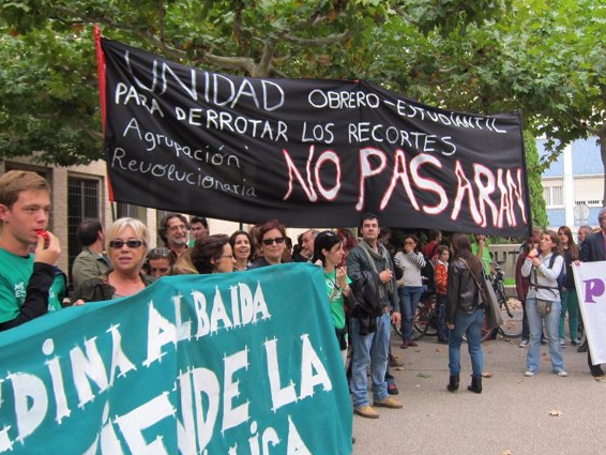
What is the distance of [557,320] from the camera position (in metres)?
7.42

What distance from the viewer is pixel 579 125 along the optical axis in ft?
39.4

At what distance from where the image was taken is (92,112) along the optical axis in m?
10.6

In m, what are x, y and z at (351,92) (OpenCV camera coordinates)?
(0.40, -1.11, 5.31)

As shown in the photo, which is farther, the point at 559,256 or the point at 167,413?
the point at 559,256

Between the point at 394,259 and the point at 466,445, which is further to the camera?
the point at 394,259

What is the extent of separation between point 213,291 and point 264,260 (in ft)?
5.59

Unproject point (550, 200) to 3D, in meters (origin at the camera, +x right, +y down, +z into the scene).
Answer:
(16.65, -1.80, 43.14)

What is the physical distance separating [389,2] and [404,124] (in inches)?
104

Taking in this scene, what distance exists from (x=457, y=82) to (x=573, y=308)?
3.87 m

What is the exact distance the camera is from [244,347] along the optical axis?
3.76 meters

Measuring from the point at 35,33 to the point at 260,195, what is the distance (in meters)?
6.17

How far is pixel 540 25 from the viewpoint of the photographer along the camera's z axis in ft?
34.1

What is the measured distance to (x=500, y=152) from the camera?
6.02 m

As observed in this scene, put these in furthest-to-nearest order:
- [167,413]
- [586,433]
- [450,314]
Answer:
1. [450,314]
2. [586,433]
3. [167,413]

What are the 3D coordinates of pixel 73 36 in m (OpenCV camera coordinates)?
(-3.85, -3.20, 10.99)

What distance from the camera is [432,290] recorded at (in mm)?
10751

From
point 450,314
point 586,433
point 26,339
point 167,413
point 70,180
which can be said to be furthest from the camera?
point 70,180

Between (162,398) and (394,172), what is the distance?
3.06 m

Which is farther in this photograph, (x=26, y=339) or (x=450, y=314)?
(x=450, y=314)

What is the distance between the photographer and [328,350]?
4.66m

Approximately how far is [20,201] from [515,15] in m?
8.49

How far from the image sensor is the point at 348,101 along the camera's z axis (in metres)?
5.26
